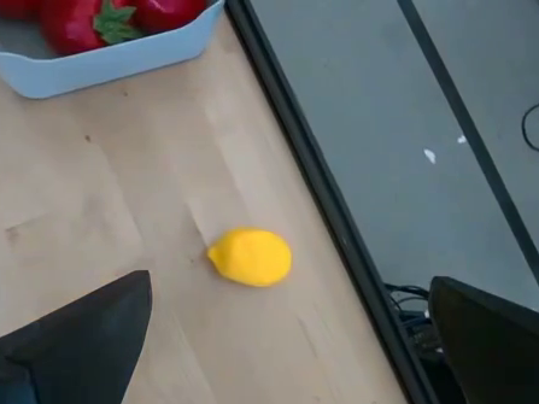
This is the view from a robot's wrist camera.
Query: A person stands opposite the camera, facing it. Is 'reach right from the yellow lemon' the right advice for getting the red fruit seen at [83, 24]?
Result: Yes
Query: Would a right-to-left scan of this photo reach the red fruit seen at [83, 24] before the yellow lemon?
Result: No
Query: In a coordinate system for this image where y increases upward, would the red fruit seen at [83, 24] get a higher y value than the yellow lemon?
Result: Yes
